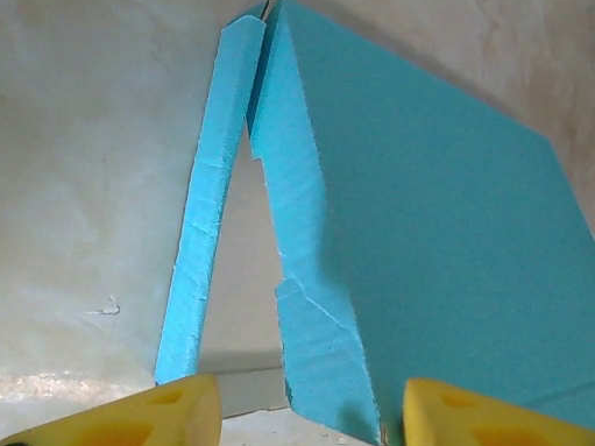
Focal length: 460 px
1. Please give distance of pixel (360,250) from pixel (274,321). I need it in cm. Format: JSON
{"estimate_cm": 9.6}
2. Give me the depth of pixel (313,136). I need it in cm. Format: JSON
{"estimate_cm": 12.3}
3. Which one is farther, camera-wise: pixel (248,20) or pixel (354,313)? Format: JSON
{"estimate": "pixel (248,20)"}
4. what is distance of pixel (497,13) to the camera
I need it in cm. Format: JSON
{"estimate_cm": 25.1}
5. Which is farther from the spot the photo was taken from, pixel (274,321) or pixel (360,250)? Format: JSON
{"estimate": "pixel (274,321)"}
